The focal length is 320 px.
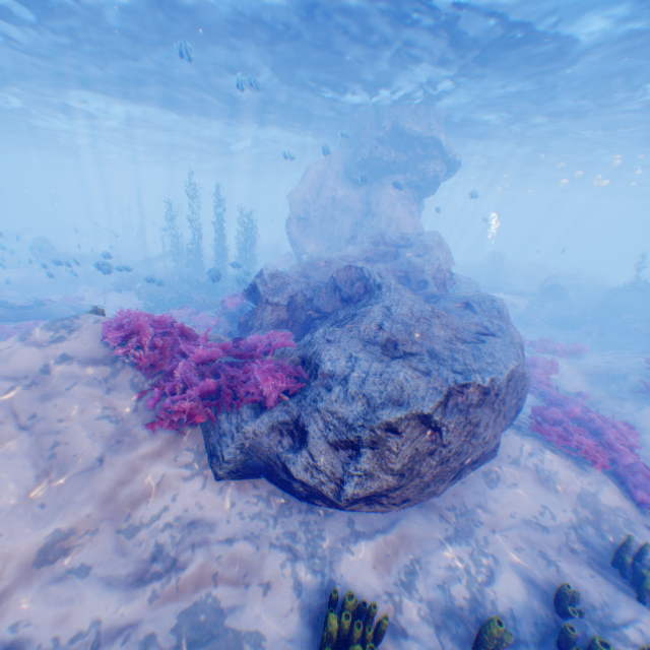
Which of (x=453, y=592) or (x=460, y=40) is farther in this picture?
(x=460, y=40)

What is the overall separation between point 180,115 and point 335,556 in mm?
28740

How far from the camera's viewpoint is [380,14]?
11695mm

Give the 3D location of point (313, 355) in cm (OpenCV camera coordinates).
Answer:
(-22, 59, 618)

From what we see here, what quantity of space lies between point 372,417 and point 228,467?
2535 millimetres

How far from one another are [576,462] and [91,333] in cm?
1061

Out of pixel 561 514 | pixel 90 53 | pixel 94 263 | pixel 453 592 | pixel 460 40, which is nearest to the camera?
pixel 453 592

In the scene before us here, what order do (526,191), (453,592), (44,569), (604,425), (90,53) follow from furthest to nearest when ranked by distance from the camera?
(526,191)
(90,53)
(604,425)
(453,592)
(44,569)

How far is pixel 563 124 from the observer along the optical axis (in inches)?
856

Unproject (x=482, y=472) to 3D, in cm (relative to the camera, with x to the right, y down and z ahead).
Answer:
(350, 328, 721)

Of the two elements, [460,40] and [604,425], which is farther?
[460,40]

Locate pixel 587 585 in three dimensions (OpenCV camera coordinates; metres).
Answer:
(4.32, 4.29, 5.35)

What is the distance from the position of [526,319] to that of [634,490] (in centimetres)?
2004

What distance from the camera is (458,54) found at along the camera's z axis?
14.0m

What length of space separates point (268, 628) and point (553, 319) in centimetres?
2747

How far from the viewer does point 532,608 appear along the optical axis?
16.3ft

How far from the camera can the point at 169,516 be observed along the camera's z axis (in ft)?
15.2

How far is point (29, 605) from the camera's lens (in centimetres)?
353

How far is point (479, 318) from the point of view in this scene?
8.79m

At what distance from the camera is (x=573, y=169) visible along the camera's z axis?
34.9 meters

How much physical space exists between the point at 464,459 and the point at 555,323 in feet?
75.5

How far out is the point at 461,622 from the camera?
464 centimetres

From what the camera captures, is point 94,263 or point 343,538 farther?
point 94,263
